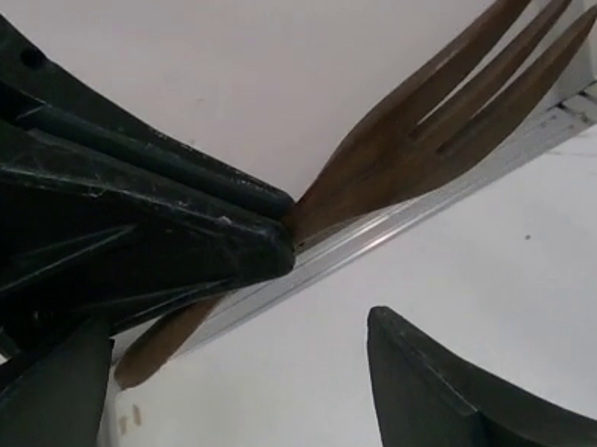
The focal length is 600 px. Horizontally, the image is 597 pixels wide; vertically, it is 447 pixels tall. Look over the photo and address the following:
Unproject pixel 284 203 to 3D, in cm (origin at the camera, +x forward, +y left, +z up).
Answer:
(14.3, 0.3, 0.5)

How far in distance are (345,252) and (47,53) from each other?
1.272 feet

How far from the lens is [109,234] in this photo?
14.0 centimetres

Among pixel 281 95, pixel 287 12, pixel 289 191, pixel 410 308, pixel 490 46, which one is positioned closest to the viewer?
pixel 490 46

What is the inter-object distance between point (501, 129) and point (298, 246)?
56 millimetres

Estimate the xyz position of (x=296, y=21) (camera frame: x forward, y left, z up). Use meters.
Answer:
(0.656, 0.002, 0.219)

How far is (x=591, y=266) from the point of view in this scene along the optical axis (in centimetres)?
55.2

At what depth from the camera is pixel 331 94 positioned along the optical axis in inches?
28.38

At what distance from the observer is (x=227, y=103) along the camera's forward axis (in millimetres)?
678

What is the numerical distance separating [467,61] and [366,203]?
3.6 cm

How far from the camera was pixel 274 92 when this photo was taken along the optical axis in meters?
0.69

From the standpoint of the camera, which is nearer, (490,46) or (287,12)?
(490,46)

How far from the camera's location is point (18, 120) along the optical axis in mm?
139

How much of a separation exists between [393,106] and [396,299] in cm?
51.9

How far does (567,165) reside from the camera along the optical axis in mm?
652

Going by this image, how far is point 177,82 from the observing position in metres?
0.64

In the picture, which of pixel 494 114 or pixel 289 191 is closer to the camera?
pixel 494 114

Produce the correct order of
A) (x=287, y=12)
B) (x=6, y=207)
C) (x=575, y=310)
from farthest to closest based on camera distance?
(x=287, y=12) → (x=575, y=310) → (x=6, y=207)

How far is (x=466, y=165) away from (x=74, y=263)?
0.09 meters

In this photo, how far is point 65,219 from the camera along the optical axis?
0.14 m

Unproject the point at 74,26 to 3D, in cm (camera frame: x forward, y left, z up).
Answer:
(57.6, 21.9, 19.3)

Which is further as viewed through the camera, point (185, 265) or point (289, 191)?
point (289, 191)

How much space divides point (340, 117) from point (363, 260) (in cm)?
18.6
